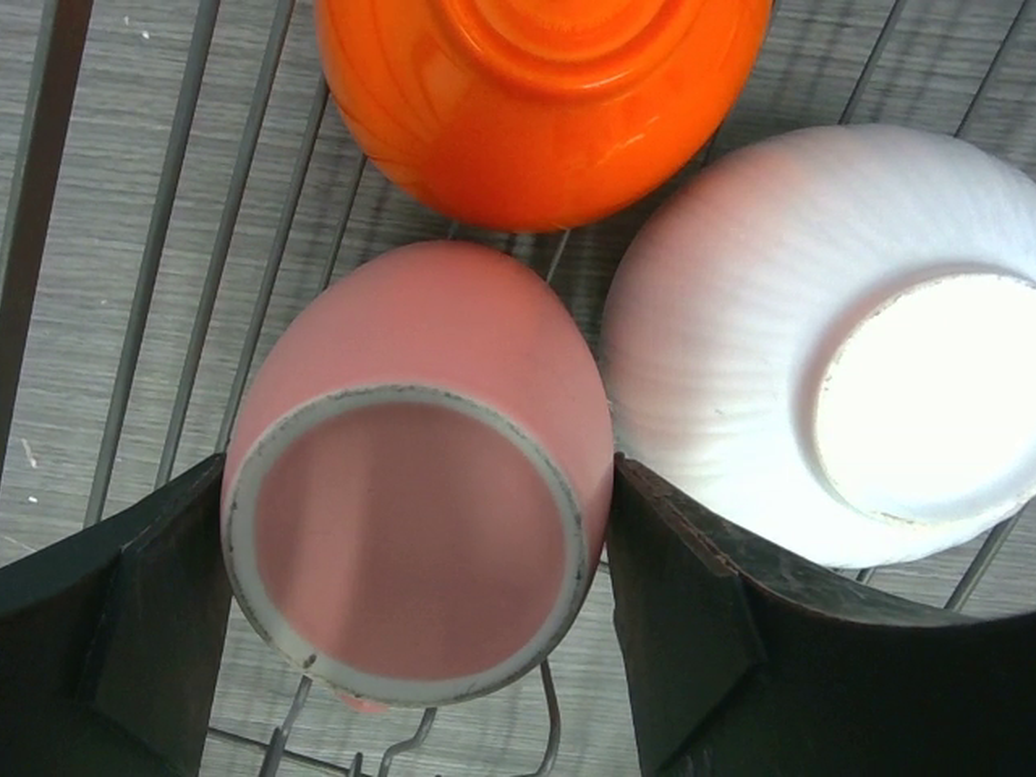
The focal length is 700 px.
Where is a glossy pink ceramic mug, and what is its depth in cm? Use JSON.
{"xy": [420, 476], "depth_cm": 10.7}
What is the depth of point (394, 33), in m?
0.143
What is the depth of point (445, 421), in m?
0.104
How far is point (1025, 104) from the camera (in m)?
0.205
